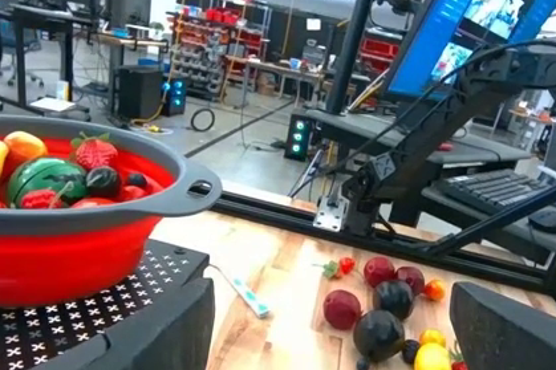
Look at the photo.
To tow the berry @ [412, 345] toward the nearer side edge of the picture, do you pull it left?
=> no
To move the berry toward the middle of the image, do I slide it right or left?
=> left
